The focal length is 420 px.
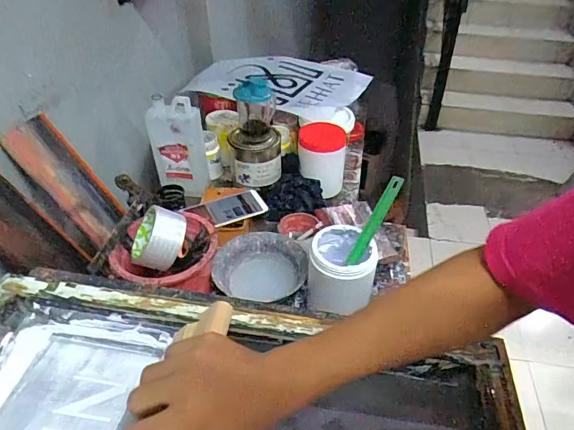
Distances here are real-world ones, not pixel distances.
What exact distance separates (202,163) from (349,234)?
16.95 inches

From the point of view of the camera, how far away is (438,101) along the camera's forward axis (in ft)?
8.028

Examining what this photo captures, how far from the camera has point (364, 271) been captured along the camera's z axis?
0.596m

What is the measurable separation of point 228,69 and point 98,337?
808 millimetres

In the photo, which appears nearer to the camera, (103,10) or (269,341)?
(269,341)

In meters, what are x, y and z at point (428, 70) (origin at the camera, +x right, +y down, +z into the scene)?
(0.887, -0.906, 2.600)

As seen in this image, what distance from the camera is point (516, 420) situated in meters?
0.383

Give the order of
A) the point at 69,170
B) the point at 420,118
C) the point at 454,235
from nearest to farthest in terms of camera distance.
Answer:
the point at 69,170, the point at 454,235, the point at 420,118

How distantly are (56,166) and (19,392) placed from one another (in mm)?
381

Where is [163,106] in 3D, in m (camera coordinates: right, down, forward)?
(-0.232, -0.206, 0.816)

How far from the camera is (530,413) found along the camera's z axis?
1.293 meters

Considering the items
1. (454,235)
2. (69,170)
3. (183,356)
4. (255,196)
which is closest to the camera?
(183,356)

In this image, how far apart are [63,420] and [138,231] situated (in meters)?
0.312

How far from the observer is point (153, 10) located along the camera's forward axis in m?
0.969

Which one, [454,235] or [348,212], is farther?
[454,235]

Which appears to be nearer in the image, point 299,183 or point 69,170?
point 69,170

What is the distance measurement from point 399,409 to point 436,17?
2.414 m

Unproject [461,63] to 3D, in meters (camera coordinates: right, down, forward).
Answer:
(0.999, -0.866, 2.367)

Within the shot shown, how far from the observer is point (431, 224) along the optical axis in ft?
6.850

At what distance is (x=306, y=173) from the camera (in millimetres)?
915

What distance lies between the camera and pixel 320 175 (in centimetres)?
91.9

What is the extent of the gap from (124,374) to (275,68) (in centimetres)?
90.3

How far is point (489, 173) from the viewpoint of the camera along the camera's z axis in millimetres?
2328
